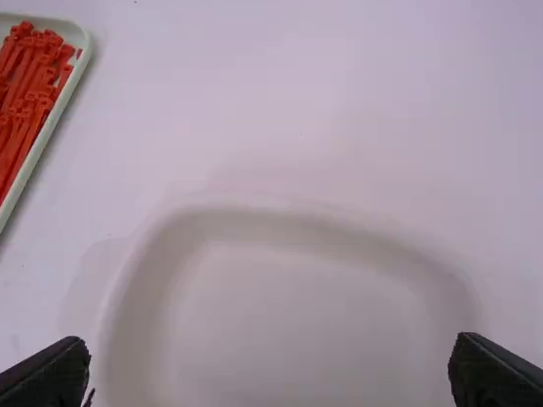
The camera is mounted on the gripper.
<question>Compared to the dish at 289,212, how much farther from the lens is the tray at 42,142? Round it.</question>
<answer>~7 cm</answer>
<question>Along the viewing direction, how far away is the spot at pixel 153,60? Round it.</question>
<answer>~31 cm</answer>
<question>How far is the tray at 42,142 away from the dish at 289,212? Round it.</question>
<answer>~20 cm</answer>
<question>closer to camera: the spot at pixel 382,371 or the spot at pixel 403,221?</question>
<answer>the spot at pixel 382,371</answer>
